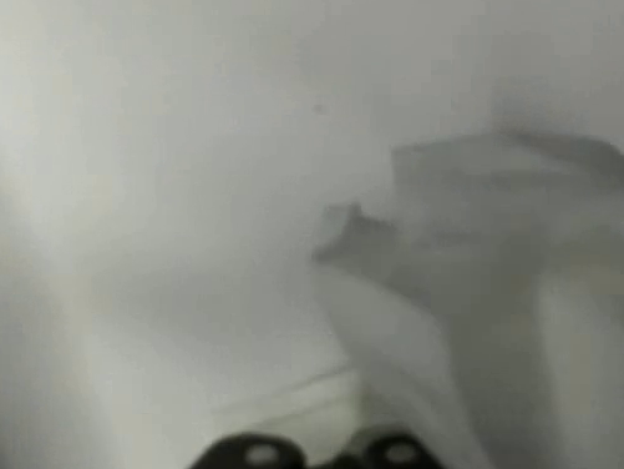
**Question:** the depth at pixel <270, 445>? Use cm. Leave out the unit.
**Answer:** 12.7

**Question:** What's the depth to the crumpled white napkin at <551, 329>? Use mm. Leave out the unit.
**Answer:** 134

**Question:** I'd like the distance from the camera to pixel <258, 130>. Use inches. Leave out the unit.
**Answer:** 7.2

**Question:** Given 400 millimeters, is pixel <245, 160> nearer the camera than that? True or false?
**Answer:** True.

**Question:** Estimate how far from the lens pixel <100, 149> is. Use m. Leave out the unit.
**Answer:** 0.178

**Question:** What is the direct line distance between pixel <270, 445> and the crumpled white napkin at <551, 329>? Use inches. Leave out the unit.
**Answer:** 1.8

